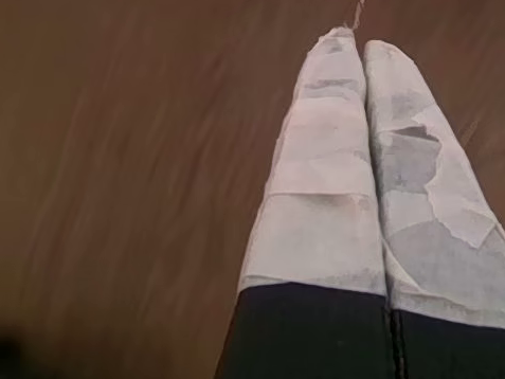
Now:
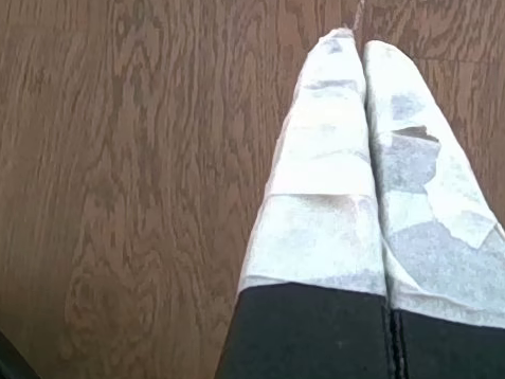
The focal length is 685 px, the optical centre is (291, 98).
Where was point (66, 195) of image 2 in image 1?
[136, 261]
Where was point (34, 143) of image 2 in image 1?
[112, 208]
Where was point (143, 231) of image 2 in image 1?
[204, 304]
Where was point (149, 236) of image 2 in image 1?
[209, 310]
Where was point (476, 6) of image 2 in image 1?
out of view
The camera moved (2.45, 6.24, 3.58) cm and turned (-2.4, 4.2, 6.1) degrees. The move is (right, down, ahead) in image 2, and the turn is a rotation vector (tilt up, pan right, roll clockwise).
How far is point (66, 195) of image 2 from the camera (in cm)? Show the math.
Same point in image 1: (136, 261)
Lens distortion: small
With the camera's turn undone = (136, 261) rotated by (2.4, -4.2, -6.1) degrees = (101, 252)
Parallax in y = 252 − 195 = 57 px
Pixels from centre = 252 − 98 = 154 px
Depth = (focal length × move down − pixels from centre × move ahead) ÷ parallax = (685 × 6.24 − 154 × 3.58) ÷ 57 = (4274.4 − 551.32) ÷ 57 = 3723.08 ÷ 57 = 65.3 cm
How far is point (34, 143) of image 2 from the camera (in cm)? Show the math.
Same point in image 1: (112, 208)
Lens distortion: small
With the camera's turn undone = (112, 208) rotated by (2.4, -4.2, -6.1) degrees = (70, 202)
Parallax in y = 202 − 143 = 59 px
Pixels from centre = 202 − 98 = 104 px
Depth = (focal length × move down − pixels from centre × move ahead) ÷ parallax = (685 × 6.24 − 104 × 3.58) ÷ 59 = (4274.4 − 372.32) ÷ 59 = 3902.08 ÷ 59 = 66.1 cm
